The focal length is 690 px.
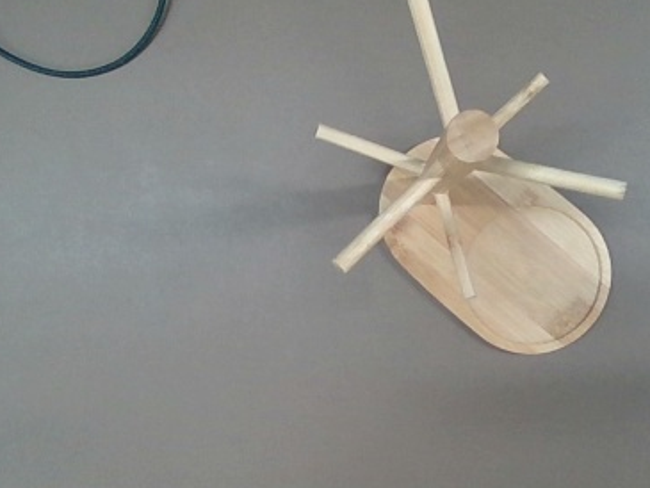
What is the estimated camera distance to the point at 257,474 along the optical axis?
61.3 centimetres

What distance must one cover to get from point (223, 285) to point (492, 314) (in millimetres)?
237

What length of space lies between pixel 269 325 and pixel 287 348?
0.085 ft

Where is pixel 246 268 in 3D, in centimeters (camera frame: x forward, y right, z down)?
(61.6, -6.8, 2.2)

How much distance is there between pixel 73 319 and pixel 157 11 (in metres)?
0.279

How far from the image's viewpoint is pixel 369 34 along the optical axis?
0.611 metres

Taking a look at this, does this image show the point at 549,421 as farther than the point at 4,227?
No

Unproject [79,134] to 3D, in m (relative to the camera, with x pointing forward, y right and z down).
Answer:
(0.628, -0.214, -0.095)

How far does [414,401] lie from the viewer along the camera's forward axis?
60.4 centimetres

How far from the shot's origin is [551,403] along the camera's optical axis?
59.4 centimetres

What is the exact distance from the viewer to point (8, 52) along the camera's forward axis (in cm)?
63.2

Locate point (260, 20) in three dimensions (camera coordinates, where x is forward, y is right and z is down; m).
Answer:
(0.618, -0.054, -0.192)

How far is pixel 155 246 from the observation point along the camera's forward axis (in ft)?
2.042

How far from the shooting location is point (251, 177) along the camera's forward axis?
2.023 feet

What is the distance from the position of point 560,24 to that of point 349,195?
0.766 ft

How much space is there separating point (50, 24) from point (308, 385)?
0.387 meters

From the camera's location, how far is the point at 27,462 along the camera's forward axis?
0.628 meters

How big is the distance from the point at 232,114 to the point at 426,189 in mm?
304

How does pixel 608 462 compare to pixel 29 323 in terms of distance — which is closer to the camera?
pixel 608 462

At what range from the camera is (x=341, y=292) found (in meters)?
0.610
